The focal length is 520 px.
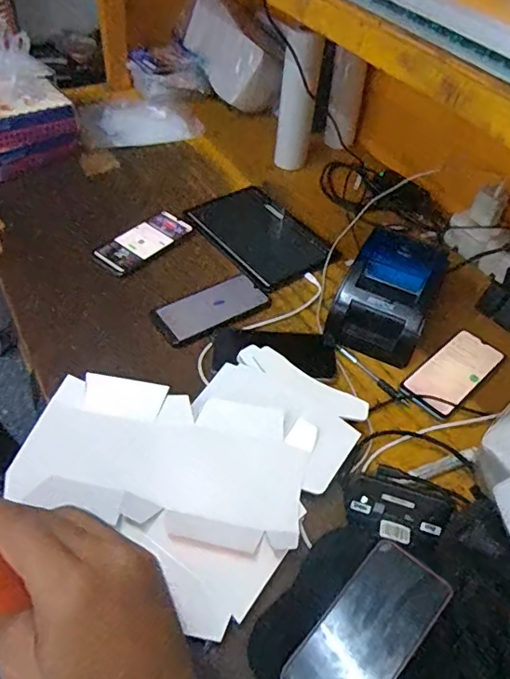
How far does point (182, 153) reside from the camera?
1.033 metres

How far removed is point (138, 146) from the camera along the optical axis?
3.430 feet

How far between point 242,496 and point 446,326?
40.1 centimetres

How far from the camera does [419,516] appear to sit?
0.538 metres

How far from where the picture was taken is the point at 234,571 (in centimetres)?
51.1

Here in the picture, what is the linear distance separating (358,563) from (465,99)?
1.415 feet

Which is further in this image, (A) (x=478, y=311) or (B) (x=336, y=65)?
(B) (x=336, y=65)

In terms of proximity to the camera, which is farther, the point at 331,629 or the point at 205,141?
the point at 205,141

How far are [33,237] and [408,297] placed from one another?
0.730m

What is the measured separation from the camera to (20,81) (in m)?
0.934

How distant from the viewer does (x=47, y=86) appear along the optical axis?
0.968 meters

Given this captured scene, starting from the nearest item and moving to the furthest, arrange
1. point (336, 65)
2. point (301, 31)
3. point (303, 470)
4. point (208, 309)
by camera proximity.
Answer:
point (303, 470), point (208, 309), point (301, 31), point (336, 65)

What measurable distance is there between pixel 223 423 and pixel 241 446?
36 mm

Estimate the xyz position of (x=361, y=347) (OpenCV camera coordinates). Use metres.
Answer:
(0.147, 0.011, 0.721)

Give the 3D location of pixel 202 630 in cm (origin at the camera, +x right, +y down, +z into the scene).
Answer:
(-4.8, 26.6, 47.7)

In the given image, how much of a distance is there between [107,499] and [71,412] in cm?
11.7

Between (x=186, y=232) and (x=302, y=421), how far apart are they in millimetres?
406

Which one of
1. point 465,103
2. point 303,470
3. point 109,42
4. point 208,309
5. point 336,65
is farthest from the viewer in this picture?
point 109,42

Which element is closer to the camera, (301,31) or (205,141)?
(301,31)

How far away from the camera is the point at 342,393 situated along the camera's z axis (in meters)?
0.646

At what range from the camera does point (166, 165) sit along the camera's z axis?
1.002 metres

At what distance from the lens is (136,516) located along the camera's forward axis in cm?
53.7

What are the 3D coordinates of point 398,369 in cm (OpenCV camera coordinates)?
(19.5, 4.1, 70.9)
